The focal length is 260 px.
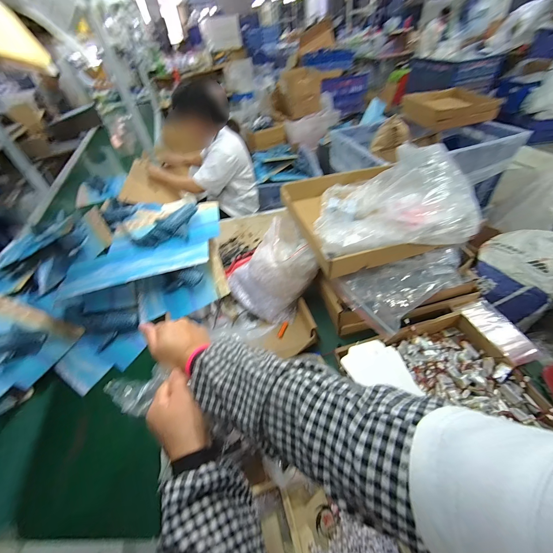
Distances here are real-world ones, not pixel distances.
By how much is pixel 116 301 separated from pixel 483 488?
89.9 centimetres

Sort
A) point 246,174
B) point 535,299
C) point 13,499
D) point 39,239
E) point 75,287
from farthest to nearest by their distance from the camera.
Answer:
point 246,174
point 535,299
point 39,239
point 75,287
point 13,499

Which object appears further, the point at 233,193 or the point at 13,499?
the point at 233,193

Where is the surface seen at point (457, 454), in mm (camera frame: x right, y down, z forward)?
(105, 104, 151)

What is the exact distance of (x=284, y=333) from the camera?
0.700 m

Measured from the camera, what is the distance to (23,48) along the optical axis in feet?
1.323

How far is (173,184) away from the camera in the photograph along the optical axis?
1.374 meters

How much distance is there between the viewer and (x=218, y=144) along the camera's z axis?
4.171ft

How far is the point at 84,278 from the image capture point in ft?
2.455

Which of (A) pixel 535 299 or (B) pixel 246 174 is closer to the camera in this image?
(A) pixel 535 299

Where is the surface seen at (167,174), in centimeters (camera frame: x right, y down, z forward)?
(-59.6, -55.2, 137.6)

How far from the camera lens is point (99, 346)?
72.4 centimetres

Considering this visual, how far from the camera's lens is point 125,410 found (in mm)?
299

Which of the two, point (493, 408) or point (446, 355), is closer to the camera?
point (493, 408)

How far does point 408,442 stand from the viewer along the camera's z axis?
17.1 centimetres

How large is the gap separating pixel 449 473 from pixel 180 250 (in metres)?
0.728

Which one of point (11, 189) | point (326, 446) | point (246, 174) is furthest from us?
point (11, 189)

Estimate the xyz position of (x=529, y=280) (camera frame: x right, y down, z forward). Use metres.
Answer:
(1.045, 0.014, 1.058)

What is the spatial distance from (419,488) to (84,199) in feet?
6.089

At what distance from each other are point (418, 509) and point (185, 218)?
79.8 cm

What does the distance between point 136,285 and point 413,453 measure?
2.822ft

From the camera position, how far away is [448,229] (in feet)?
1.751

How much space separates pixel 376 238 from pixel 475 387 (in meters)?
0.364
